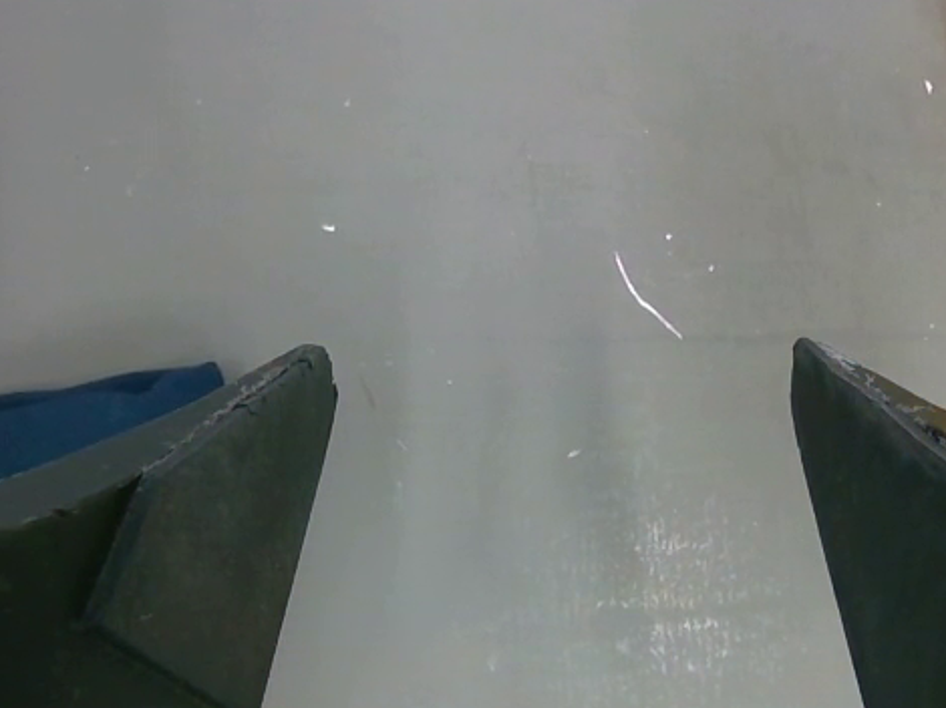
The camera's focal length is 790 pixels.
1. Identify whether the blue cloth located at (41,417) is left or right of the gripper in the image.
left
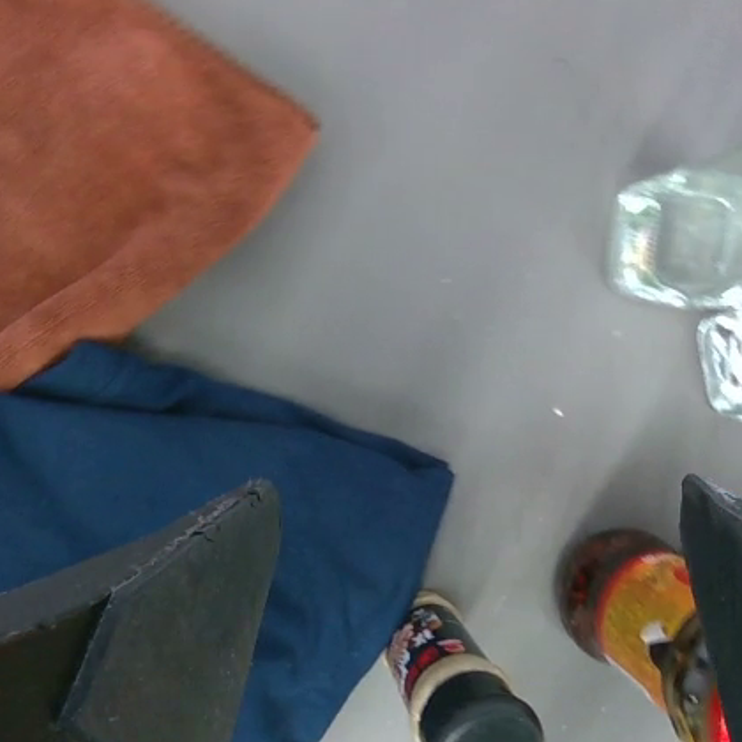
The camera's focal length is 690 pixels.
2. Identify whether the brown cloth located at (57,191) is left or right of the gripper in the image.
left
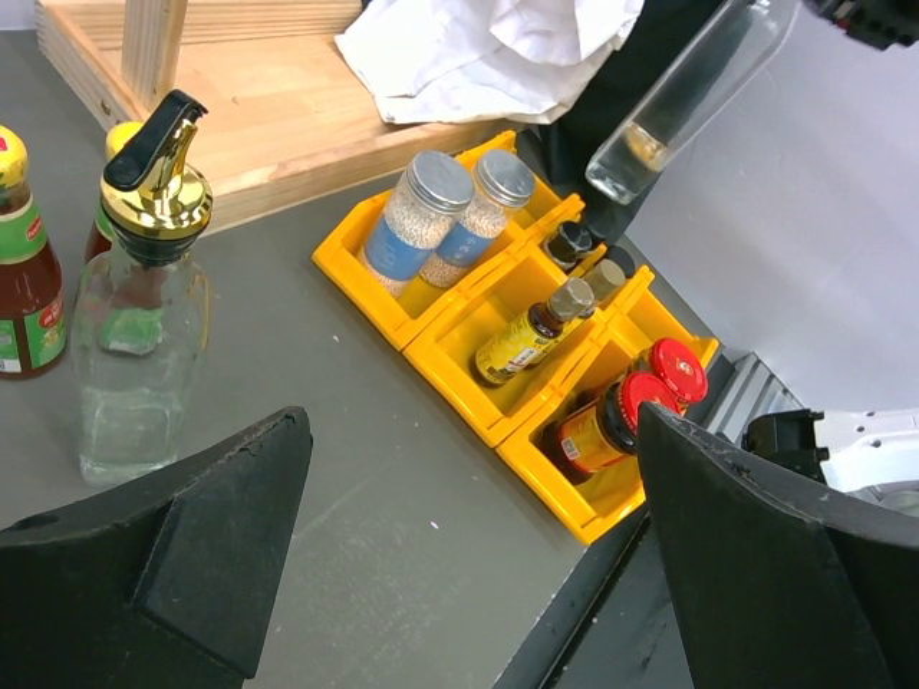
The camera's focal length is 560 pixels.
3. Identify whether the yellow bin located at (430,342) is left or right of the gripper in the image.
left
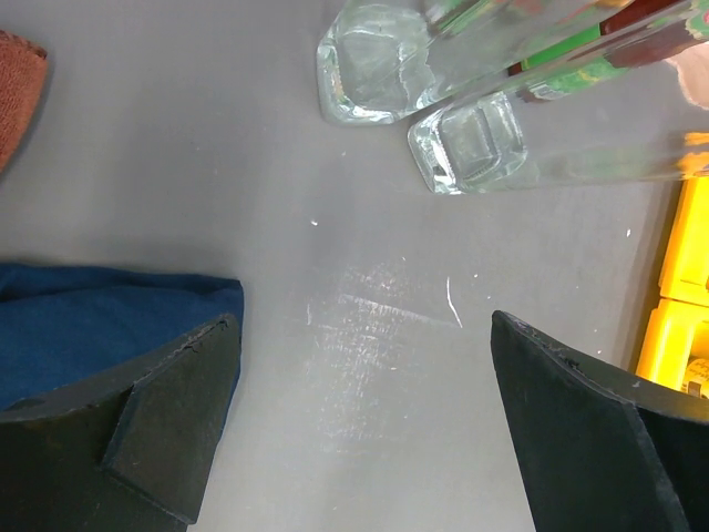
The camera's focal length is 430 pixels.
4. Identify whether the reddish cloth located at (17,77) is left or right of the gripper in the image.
left
